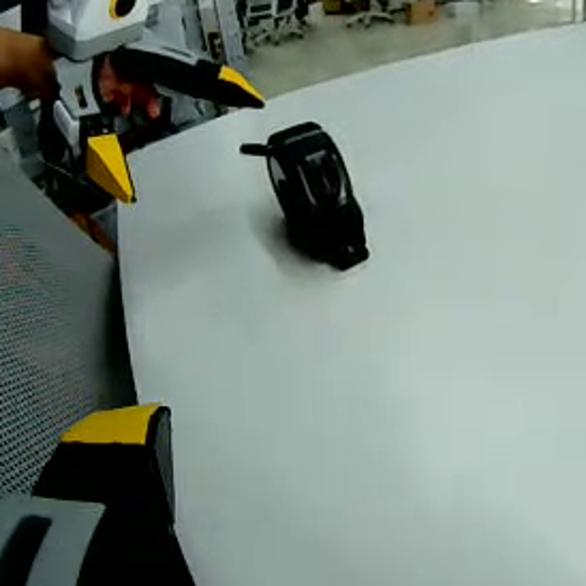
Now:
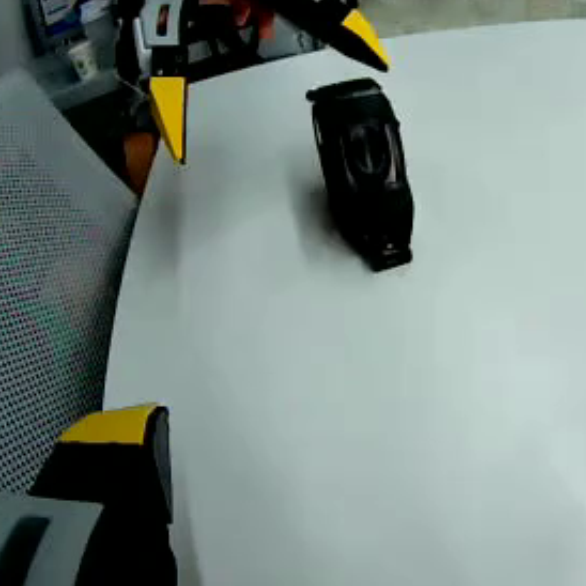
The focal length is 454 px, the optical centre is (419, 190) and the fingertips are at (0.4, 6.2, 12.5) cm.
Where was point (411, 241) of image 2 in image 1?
[366, 242]
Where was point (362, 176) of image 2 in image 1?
[322, 196]
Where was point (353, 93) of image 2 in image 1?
[300, 135]
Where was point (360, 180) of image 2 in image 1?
[320, 200]
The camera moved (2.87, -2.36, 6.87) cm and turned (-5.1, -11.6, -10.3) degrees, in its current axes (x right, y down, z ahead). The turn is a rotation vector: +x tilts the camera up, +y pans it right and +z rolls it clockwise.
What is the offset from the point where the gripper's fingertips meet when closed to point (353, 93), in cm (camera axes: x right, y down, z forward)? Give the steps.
Same point in image 1: (300, 135)
Lens distortion: small
With the camera's turn undone = (300, 135) rotated by (5.1, 11.6, 10.3) degrees = (408, 84)
Parallax in x = 408 - 353 = 55 px
Pixels from centre = 408 - 419 = -11 px
Depth = (focal length * move right - pixels from centre * move ahead) / parallax = (454 * 2.87 - (-11) * 6.87) / 55 = (1302.98 - (-75.57)) / 55 = 1378.55 / 55 = 25.1 cm
Right of the camera = (x - centre x) * depth / focal length = (353 - 419) * 25.1 / 454 = -3.6 cm
Down from the camera = (y - centre y) * depth / focal length = (93 - 190) * 25.1 / 454 = -5.4 cm
From the fingertips = (right, down, depth) - fingertips = (-3.6, -5.4, 25.1) - (0.4, 6.2, 12.5) = (-4.0, -11.6, 12.6) cm
Would closing now pinch that exact spot? no
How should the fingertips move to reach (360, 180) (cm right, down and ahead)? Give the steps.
Same point in image 1: (320, 200)
Lens distortion: small
With the camera's turn undone = (320, 200) rotated by (5.1, 11.6, 10.3) degrees = (416, 150)
Parallax in x = 416 - 360 = 56 px
Pixels from centre = 416 - 419 = -3 px
Depth = (focal length * move right - pixels from centre * move ahead) / parallax = (454 * 2.87 - (-3) * 6.87) / 56 = (1302.98 - (-20.61)) / 56 = 1323.59 / 56 = 23.6 cm
Right of the camera = (x - centre x) * depth / focal length = (360 - 419) * 23.6 / 454 = -3.1 cm
Down from the camera = (y - centre y) * depth / focal length = (180 - 190) * 23.6 / 454 = -0.5 cm
From the fingertips = (right, down, depth) - fingertips = (-3.1, -0.5, 23.6) - (0.4, 6.2, 12.5) = (-3.5, -6.7, 11.1) cm
Would closing now pinch that exact spot? no
